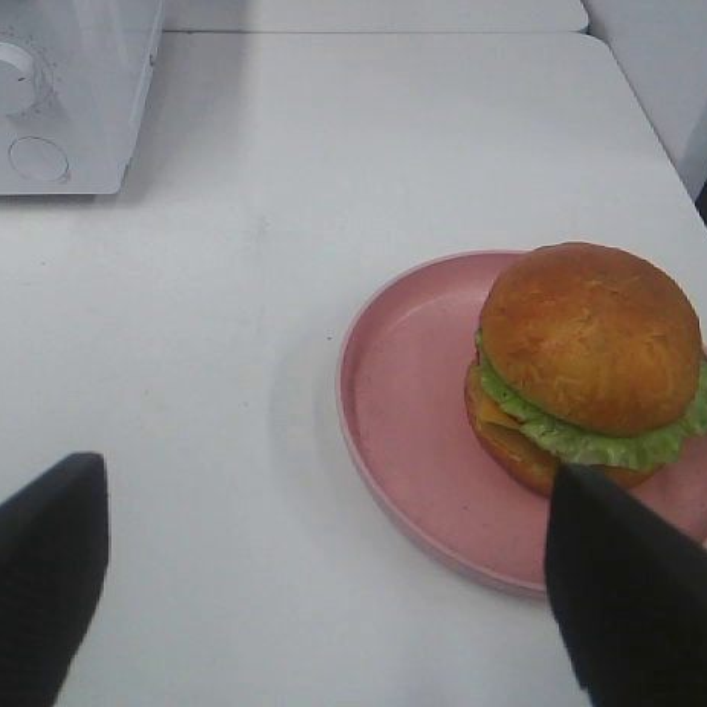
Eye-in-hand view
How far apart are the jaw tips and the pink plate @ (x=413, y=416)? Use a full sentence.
Measured at the fingertips, my distance to the pink plate @ (x=413, y=416) is 0.300m.
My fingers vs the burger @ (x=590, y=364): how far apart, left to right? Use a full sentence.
Taken left-right from the claw, the burger @ (x=590, y=364) is located 0.115m to the right.
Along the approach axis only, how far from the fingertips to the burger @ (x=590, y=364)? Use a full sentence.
The fingertips would draw level with the burger @ (x=590, y=364) after a forward move of 0.201m.
